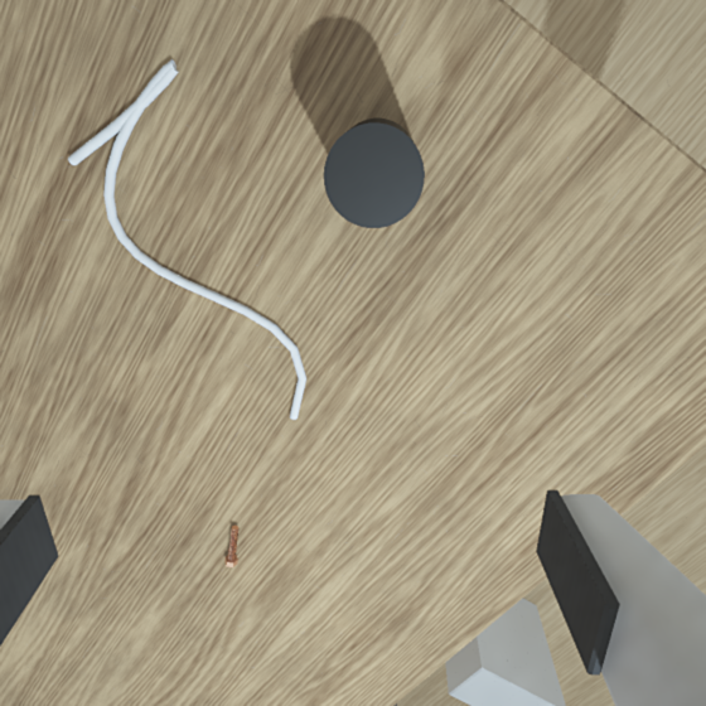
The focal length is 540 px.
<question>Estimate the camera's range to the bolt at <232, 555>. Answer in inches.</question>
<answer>The distance from the camera to the bolt at <232, 555> is 17.3 inches.</answer>
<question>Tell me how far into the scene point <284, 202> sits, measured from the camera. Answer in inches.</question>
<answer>The photo places point <284, 202> at a depth of 12.7 inches.</answer>
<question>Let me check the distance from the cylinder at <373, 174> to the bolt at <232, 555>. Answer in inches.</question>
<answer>As the crow flies, the cylinder at <373, 174> to the bolt at <232, 555> is 13.1 inches.</answer>
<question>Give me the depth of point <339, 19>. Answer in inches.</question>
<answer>Point <339, 19> is at a depth of 11.1 inches.</answer>
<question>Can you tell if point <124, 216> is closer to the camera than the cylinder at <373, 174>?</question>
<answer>no</answer>
